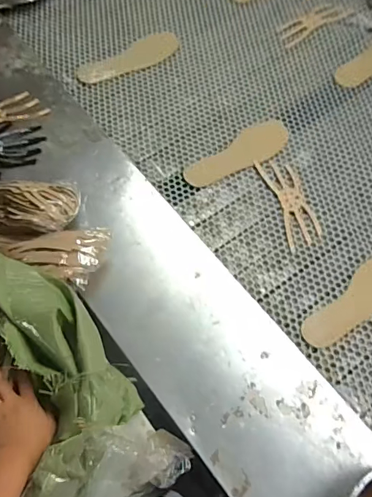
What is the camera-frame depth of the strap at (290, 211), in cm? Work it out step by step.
Opposite edges: (271, 160), (308, 245)
Physical size parallel to the image plane ≈ 19.0 cm
Size in the image = √((308 - 271)² + (245 - 160)²) = 93 px
Focal length ≈ 420 px
Depth = focal length × physical size / size in the image = 420 × 19.0 / 93 = 85.8 cm
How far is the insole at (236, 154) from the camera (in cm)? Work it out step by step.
Opposite edges: (183, 177), (287, 131)
Physical size parallel to the image plane ≈ 24.5 cm
Size in the image = √((287 - 183)² + (177 - 131)²) = 114 px
Depth = focal length × physical size / size in the image = 420 × 24.5 / 114 = 90.3 cm
